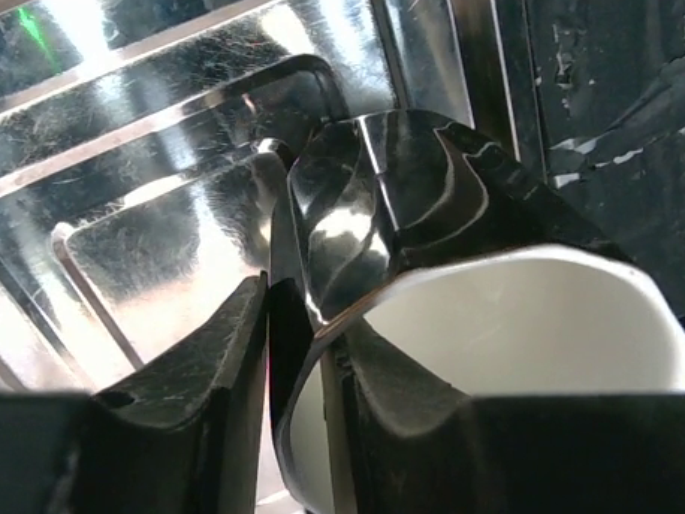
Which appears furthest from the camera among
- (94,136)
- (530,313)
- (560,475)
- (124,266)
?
(124,266)

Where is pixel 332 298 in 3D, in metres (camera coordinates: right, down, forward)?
(-0.002, 0.008, 0.115)

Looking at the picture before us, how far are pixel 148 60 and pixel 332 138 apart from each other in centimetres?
6.1

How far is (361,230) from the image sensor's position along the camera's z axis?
0.126 metres

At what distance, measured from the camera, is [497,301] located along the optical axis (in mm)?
155

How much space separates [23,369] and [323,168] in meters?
0.145

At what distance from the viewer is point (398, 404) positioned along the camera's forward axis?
76 mm

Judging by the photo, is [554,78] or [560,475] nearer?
[560,475]

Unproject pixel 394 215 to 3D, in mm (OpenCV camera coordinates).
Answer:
(11, -9, 127)

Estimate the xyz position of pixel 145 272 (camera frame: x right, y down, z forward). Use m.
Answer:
(-0.071, 0.006, 0.208)

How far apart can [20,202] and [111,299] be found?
0.157ft

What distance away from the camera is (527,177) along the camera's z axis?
0.458ft

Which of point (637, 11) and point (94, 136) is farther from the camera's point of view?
point (637, 11)

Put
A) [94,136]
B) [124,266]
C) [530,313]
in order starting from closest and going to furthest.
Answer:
1. [530,313]
2. [94,136]
3. [124,266]

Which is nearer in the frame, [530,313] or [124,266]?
[530,313]

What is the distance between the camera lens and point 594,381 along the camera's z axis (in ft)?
0.476

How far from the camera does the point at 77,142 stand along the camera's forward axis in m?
0.177

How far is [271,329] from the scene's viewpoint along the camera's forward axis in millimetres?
138

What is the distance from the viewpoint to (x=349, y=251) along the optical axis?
0.403 feet

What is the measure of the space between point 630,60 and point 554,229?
0.141 meters

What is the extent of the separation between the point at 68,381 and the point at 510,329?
6.59 inches

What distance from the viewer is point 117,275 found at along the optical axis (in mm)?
205

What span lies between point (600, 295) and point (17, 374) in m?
0.201
